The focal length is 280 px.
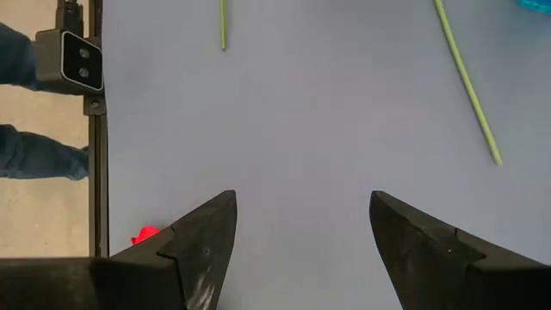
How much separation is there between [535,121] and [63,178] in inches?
58.36

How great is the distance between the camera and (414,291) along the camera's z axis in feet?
0.251

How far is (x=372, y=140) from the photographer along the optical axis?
0.252 meters

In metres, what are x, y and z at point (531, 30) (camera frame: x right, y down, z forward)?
(0.222, -0.111, 0.242)

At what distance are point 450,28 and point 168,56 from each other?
26.9cm

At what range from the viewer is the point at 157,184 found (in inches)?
10.72

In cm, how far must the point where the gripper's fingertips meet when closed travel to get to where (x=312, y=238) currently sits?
15.7

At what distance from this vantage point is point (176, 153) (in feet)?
0.891

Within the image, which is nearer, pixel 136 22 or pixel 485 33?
pixel 485 33

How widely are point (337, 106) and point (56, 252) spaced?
56.17 inches

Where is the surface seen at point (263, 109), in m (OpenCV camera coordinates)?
(-0.015, -0.044, 0.264)

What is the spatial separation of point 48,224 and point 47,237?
0.181 feet

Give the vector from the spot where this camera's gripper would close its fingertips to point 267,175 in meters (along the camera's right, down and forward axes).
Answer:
(-0.022, -0.001, 0.152)

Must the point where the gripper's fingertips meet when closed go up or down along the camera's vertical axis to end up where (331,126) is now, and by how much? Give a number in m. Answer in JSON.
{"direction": "up", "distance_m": 0.046}

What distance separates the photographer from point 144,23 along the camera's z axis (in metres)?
0.281

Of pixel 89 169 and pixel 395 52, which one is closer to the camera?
pixel 395 52

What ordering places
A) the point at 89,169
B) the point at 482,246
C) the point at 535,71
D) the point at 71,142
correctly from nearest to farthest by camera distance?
the point at 482,246, the point at 535,71, the point at 89,169, the point at 71,142

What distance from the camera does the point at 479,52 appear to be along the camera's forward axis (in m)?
0.246

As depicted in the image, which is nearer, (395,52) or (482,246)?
(482,246)

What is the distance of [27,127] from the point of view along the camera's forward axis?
1.146 meters

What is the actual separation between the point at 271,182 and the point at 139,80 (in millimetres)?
169

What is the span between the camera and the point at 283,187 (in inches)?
10.21

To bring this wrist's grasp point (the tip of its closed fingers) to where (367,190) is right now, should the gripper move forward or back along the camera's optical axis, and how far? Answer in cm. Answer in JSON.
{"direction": "forward", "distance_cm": 14.2}

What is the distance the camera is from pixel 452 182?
0.798 ft

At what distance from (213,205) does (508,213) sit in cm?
26.7

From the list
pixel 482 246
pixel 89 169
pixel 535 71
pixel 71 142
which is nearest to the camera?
pixel 482 246

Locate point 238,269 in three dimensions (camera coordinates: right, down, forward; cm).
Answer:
(-3.9, 10.7, 26.1)
